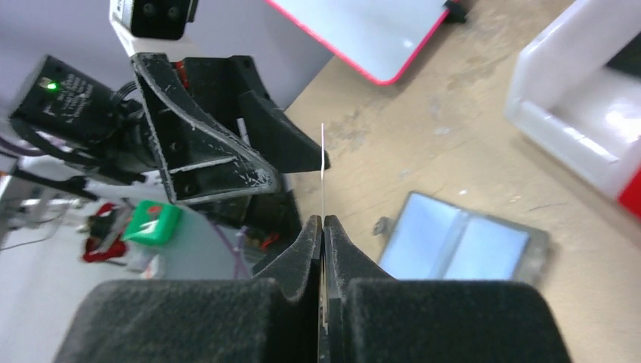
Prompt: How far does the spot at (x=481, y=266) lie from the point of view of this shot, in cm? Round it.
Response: It's about 29 centimetres away.

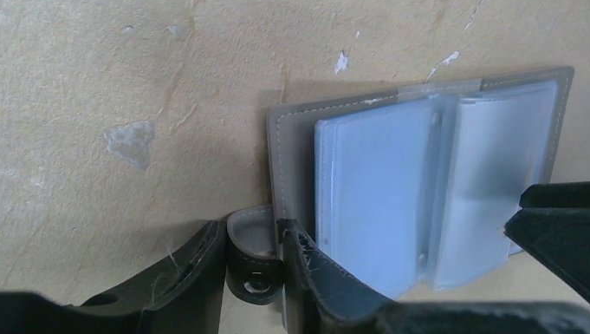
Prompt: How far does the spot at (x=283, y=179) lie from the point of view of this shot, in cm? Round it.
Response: It's about 15 centimetres away.

